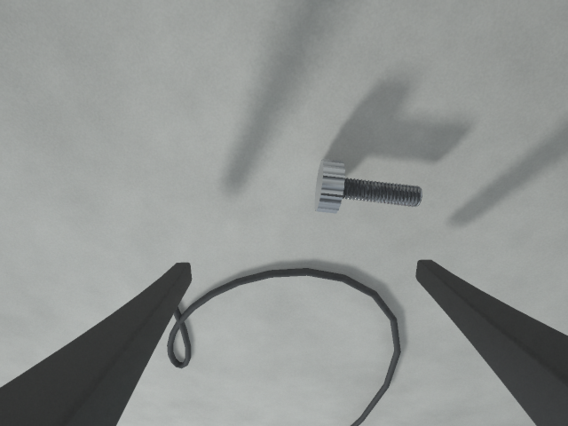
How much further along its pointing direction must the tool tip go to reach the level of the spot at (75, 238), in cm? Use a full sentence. The approach-axis offset between the TCP and the spot at (75, 238) is 2.1 centimetres.
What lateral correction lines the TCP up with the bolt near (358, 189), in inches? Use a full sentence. The left/right gap between the gripper fingers and the bolt near (358, 189) measures 0.7 inches right.
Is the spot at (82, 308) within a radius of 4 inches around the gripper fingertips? no
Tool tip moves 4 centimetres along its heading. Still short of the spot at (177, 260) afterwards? no
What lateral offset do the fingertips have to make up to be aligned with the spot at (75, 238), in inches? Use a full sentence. With respect to the gripper tips, the lateral displacement of the spot at (75, 238) is 4.3 inches left.
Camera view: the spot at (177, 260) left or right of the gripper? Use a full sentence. To reach the spot at (177, 260), the hand has to go left.
